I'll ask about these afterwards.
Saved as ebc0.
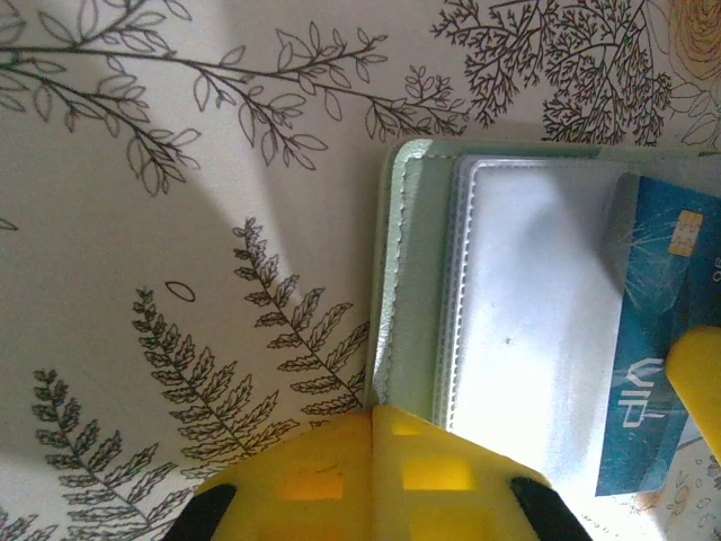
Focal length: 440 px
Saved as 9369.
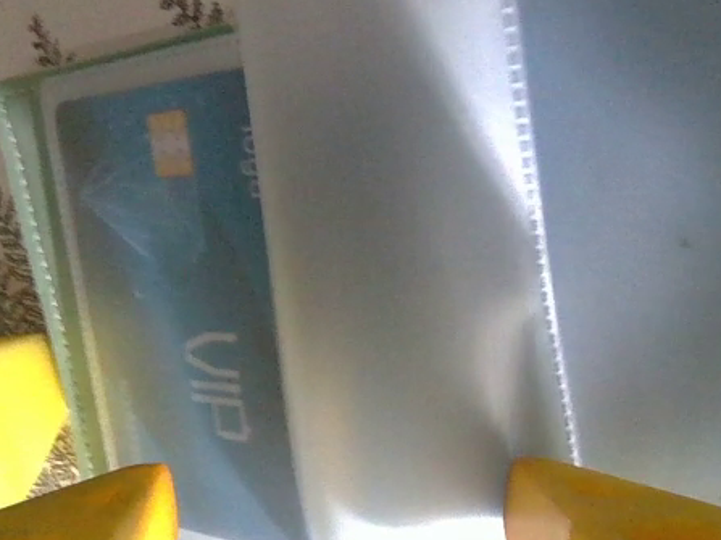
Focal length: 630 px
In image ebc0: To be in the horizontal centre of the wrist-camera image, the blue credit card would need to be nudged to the left.
